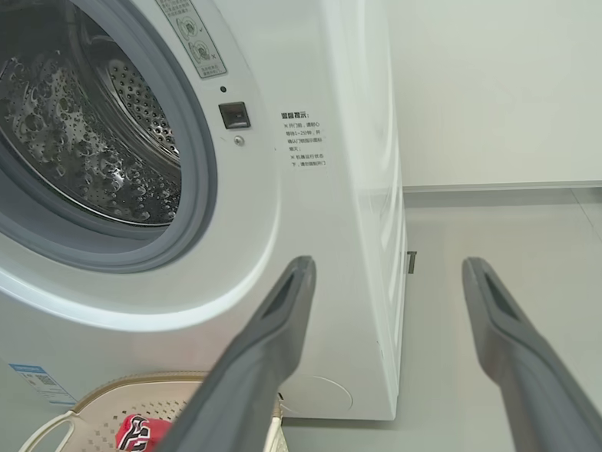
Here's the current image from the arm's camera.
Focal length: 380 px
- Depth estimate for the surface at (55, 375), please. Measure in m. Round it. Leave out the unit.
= 0.58
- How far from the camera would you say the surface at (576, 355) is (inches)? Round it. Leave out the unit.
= 19
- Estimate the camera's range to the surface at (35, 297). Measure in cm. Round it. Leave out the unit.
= 49
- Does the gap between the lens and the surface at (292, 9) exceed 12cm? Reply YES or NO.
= YES
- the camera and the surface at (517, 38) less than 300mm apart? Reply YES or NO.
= NO
